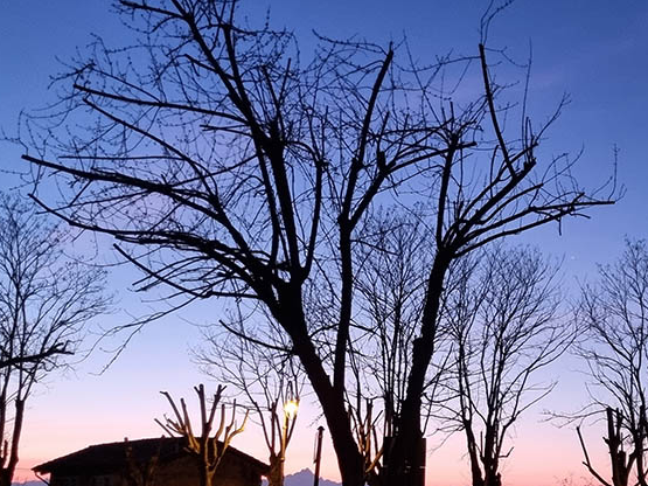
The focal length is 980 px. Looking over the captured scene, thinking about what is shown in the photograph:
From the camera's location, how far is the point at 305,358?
38.9 feet

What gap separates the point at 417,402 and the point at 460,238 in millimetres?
2128

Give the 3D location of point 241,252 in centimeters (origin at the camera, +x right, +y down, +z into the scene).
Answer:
(-96, 12, 1177)

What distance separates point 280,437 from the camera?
3255 centimetres

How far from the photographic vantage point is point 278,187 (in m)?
12.3

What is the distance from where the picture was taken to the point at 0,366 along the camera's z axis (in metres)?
32.4

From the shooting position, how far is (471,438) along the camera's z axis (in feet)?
108

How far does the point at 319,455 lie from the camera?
1088 cm

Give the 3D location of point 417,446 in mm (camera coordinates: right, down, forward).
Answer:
(1189, 2592, 12387)

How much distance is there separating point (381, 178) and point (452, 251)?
134 cm

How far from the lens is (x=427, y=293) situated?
1248cm

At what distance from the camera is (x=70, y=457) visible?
47920 mm

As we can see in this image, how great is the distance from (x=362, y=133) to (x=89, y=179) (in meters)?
3.21

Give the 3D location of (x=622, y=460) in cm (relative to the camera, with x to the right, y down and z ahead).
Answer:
(962, 702, 3070)

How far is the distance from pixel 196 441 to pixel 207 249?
2172 centimetres

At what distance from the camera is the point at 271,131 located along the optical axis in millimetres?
11976
